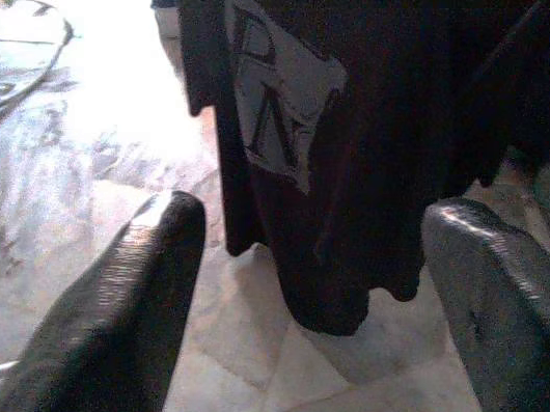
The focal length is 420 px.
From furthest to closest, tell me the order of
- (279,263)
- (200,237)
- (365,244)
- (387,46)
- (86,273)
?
1. (279,263)
2. (365,244)
3. (387,46)
4. (200,237)
5. (86,273)

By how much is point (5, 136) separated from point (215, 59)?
0.966 meters

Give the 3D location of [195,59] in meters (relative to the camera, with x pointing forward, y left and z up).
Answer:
(0.597, 0.113, 0.210)

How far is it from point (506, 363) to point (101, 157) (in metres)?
1.224

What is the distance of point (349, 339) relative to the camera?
2.741 feet

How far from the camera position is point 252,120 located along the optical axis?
1.960 feet

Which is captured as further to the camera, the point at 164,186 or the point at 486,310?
the point at 164,186

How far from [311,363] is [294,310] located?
10.4 cm

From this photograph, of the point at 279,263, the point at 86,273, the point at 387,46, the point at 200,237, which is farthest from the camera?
the point at 279,263

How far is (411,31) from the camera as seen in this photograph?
0.338 metres

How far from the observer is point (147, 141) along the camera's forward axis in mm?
1204

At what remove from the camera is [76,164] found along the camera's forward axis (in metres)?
1.150

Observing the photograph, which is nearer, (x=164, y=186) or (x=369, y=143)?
(x=369, y=143)

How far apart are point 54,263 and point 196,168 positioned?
1.319 ft

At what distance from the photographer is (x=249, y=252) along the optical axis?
0.950 m

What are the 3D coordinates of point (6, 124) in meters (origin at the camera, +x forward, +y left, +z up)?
(1.269, 0.804, 0.247)

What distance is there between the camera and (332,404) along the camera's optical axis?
0.764 m

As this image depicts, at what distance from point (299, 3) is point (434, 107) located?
17.0 cm

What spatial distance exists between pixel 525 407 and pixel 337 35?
1.273ft

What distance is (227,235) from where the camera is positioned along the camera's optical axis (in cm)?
89.3

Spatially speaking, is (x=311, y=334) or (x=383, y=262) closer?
(x=383, y=262)

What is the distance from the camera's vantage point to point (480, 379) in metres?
0.075

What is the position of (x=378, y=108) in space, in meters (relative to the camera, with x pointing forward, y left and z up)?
(0.392, -0.097, 0.093)
